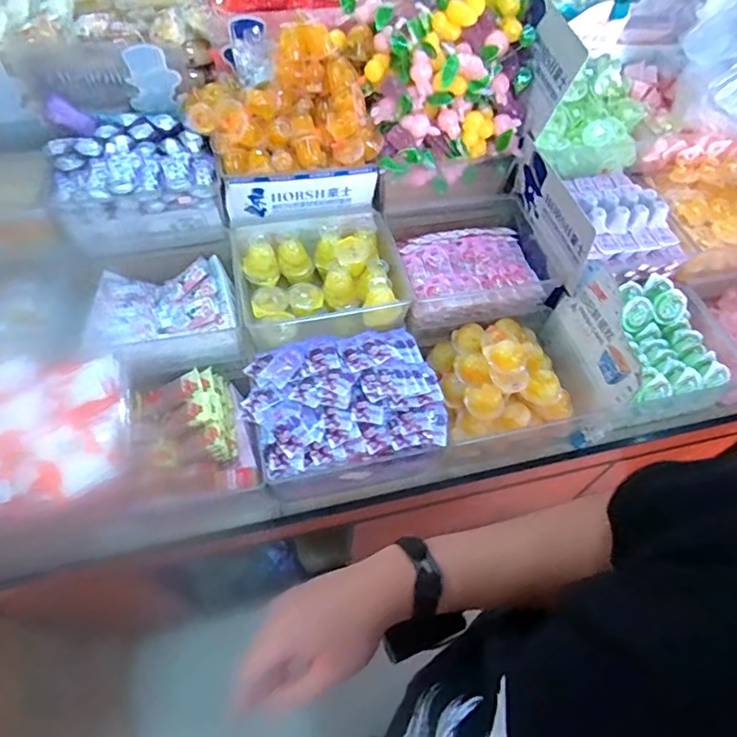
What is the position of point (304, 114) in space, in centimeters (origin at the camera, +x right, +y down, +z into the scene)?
(-12.2, -48.8, 97.9)

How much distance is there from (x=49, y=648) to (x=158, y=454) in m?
0.767

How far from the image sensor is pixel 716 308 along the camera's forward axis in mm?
1095

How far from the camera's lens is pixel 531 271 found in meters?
1.057

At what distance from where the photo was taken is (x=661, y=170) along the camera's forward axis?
1127mm

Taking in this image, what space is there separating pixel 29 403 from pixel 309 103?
0.711m

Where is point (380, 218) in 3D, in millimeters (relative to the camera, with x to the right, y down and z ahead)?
(24, -303, 1043)

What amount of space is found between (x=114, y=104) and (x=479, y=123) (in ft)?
2.315

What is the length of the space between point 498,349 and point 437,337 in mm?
176

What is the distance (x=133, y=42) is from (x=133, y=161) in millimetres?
230

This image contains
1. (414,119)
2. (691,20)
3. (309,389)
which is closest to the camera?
(309,389)

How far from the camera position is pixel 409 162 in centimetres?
98.6

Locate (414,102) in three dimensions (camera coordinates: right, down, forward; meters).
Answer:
(0.088, -0.504, 0.965)

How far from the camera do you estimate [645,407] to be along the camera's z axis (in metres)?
0.980

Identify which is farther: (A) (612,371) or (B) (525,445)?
(B) (525,445)

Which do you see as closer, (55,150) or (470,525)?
(55,150)

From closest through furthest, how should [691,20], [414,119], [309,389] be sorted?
[309,389] < [414,119] < [691,20]

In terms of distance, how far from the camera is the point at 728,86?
38.91 inches

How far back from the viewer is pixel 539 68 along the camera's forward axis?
95.1cm

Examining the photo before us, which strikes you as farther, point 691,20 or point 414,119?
point 691,20

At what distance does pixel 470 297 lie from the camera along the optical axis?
3.229ft

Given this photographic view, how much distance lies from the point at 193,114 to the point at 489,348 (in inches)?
27.00

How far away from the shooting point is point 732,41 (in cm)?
99.1
